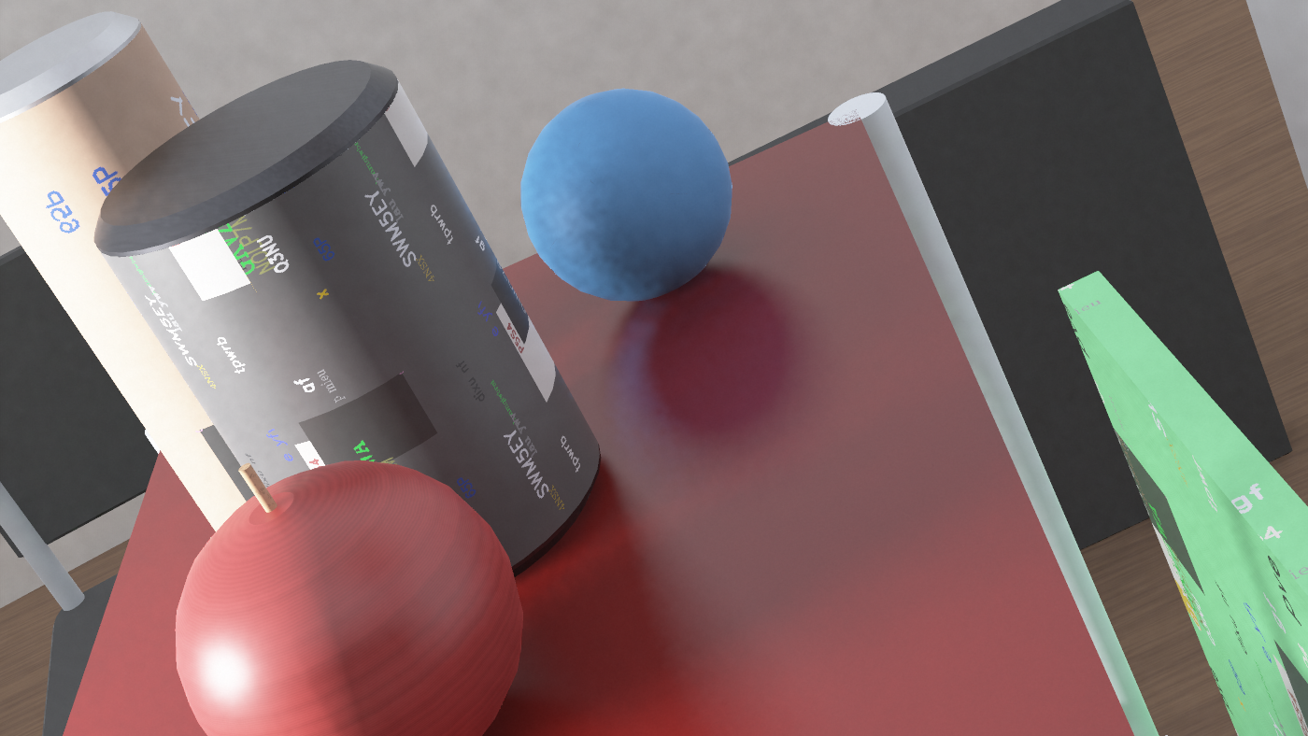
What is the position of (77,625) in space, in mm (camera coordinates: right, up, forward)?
(-646, -288, 2190)

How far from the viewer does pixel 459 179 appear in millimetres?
3391

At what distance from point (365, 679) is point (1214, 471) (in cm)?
45.0

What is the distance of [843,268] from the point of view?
49.8 cm

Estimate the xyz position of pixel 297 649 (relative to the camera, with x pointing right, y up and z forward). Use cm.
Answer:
(-6.5, -5.1, 35.5)

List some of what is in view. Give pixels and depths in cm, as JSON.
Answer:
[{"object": "ball", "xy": [626, 194], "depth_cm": 49.7}]

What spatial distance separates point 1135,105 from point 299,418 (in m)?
1.761

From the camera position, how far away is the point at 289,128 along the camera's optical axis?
0.412m

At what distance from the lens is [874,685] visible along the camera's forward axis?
354 millimetres

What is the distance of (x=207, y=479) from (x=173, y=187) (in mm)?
109

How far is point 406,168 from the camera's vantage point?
412 mm

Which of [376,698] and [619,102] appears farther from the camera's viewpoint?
[619,102]

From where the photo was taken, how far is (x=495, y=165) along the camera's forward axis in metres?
3.397

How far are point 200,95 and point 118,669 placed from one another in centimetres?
286.3

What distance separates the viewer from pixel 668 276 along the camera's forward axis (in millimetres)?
512

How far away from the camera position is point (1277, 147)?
2869 mm

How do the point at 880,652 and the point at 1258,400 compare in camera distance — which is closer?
the point at 880,652

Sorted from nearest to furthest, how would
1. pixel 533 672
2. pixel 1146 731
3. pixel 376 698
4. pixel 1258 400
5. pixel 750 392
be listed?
pixel 376 698 → pixel 533 672 → pixel 750 392 → pixel 1146 731 → pixel 1258 400
